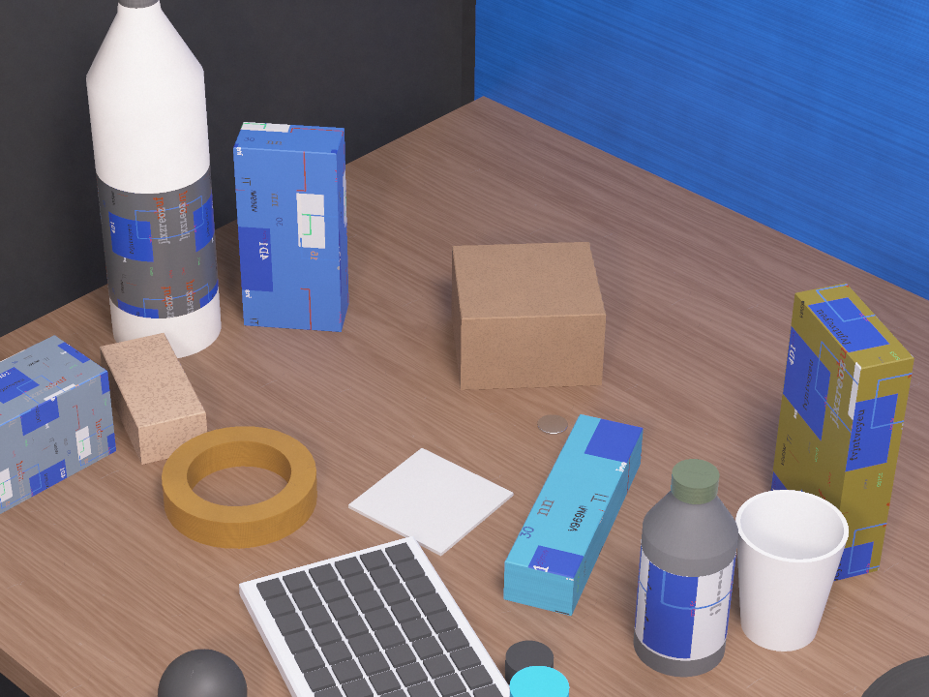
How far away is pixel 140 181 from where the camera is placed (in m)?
1.56

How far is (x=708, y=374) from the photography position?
5.421 ft

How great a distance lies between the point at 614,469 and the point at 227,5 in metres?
0.58

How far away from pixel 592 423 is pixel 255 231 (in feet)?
1.05

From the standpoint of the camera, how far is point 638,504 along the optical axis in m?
1.52

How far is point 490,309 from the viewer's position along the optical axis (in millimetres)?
1602

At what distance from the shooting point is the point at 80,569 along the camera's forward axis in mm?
1453

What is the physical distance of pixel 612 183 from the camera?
1893mm

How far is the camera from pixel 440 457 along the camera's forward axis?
155.7 cm

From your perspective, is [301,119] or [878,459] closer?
[878,459]

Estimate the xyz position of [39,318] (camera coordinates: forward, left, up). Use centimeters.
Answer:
(170.5, 35.1, 2.4)

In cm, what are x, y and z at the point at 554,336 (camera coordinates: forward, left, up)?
(160.7, -7.0, 0.9)

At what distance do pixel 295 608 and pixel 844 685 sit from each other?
1.215ft

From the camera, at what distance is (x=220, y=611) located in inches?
55.90

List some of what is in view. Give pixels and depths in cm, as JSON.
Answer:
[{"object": "coin", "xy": [553, 424], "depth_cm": 159.3}, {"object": "box", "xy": [152, 396], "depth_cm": 156.0}]

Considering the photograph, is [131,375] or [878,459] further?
[131,375]

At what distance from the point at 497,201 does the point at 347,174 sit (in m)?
0.14

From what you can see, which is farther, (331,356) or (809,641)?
(331,356)
